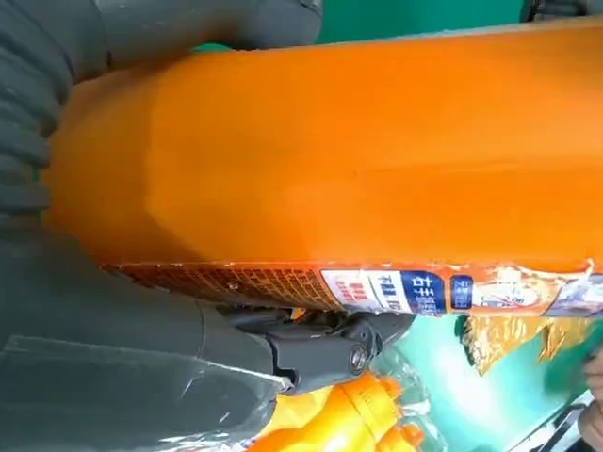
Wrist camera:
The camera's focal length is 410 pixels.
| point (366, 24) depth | 218 millimeters |
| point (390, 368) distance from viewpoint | 343 millimeters |
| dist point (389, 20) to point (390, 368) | 267 millimeters |
